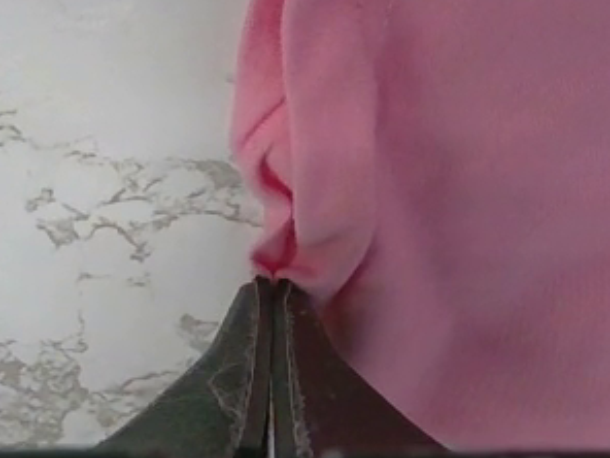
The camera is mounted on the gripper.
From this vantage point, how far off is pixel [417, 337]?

16.2 centimetres

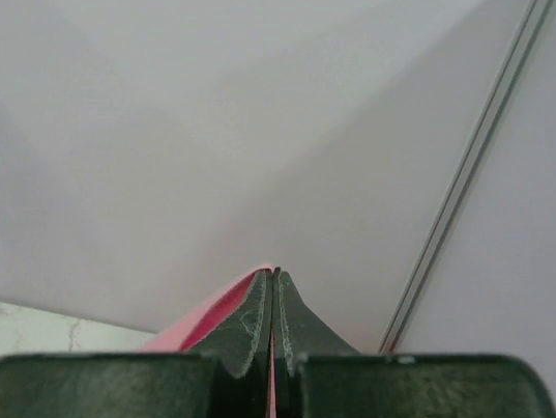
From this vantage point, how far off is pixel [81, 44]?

68.0 centimetres

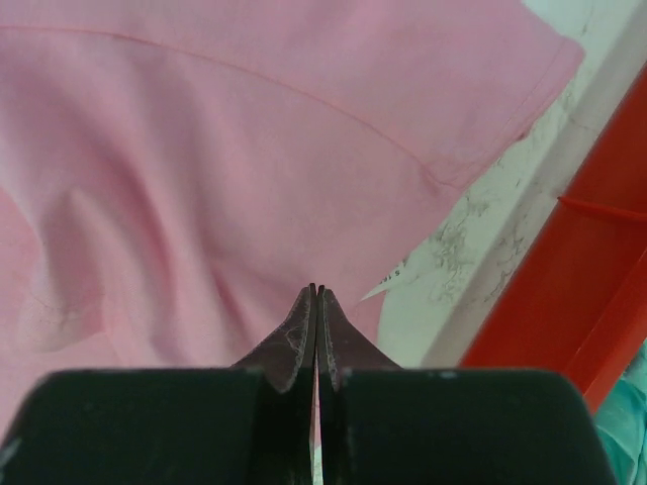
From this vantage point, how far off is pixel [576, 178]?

22.3 centimetres

